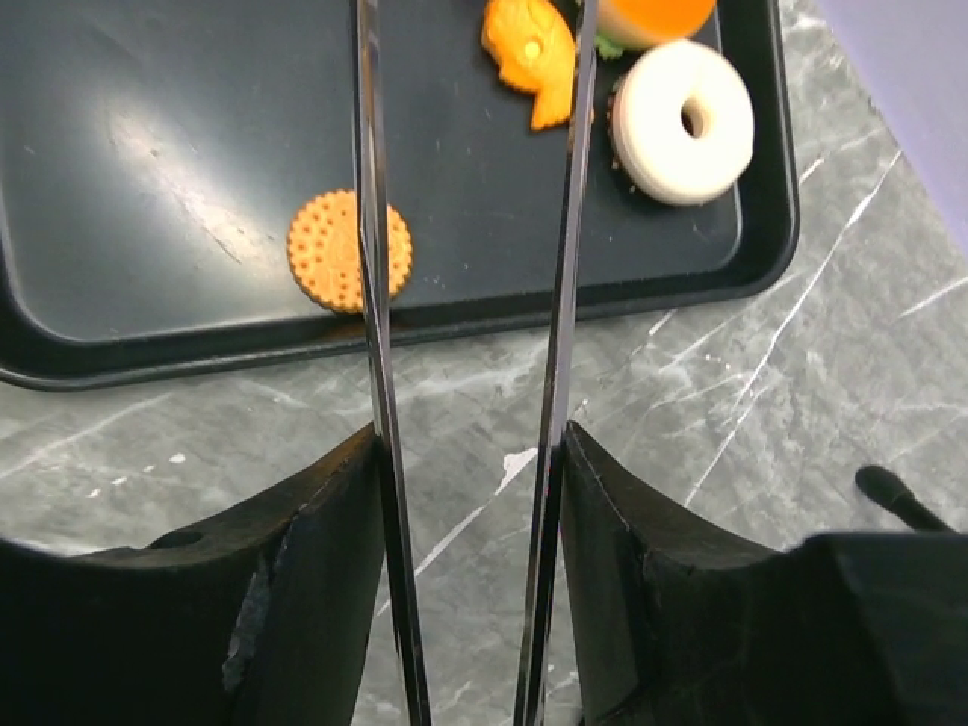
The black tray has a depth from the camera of 219 millimetres.
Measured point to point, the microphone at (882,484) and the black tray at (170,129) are 377 millimetres apart.
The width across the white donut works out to 67 millimetres.
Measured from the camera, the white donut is 257 millimetres away.
